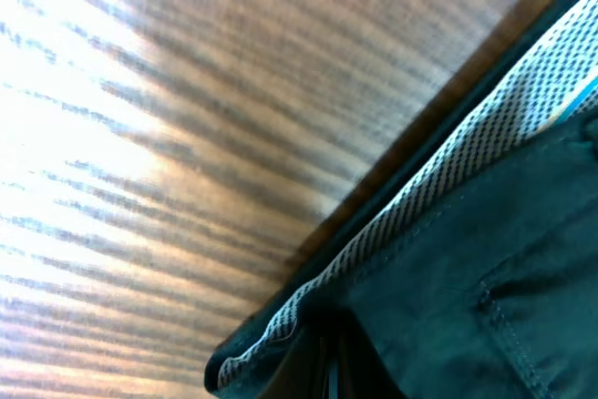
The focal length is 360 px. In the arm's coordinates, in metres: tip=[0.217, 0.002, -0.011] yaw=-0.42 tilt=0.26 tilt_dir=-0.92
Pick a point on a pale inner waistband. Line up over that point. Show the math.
Pale inner waistband: at (446, 176)
Where the gripper would land: (330, 317)
Offset right in the picture ≈ 0.027 m
Offset up in the picture ≈ 0.040 m
Picture right, in the arm's axes = (cos(yaw), sin(yaw)) = (cos(-0.42), sin(-0.42)) = (0.913, -0.408)
Picture up, in the arm's axes = (-sin(yaw), cos(yaw)) = (0.408, 0.913)
Move = offset right · picture right + offset up · picture up = 0.027 · (0.913, -0.408) + 0.040 · (0.408, 0.913) = (0.041, 0.026) m
Goal = tip + move = (0.217, 0.002) + (0.041, 0.026) = (0.258, 0.028) m
Length of the move = √(0.041² + 0.026²) = 0.049 m
Already lined up (within 0.02 m)? 0.049 ≥ 0.02, so no
